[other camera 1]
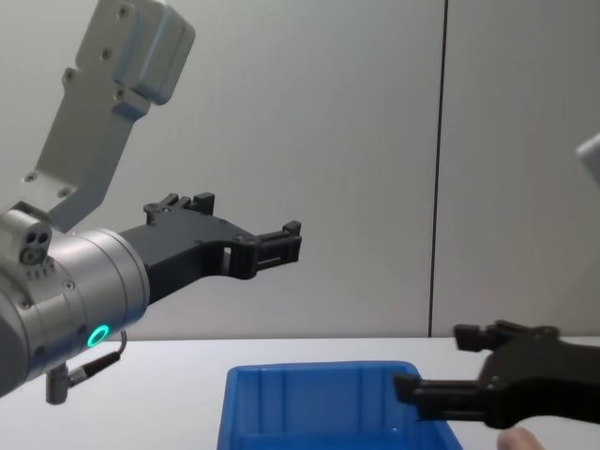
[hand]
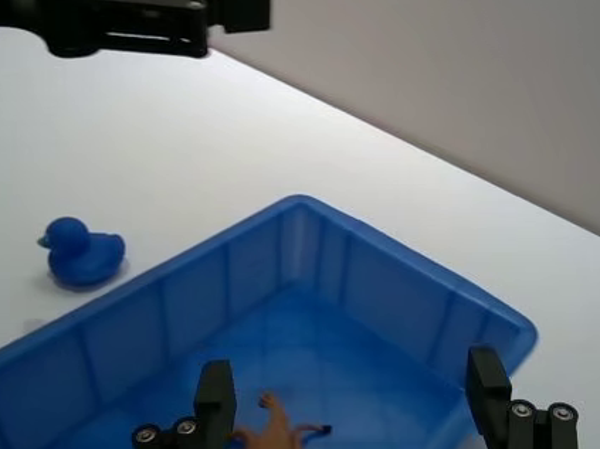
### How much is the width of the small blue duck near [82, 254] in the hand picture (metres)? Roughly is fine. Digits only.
0.06

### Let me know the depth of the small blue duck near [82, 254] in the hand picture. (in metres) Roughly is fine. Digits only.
0.38

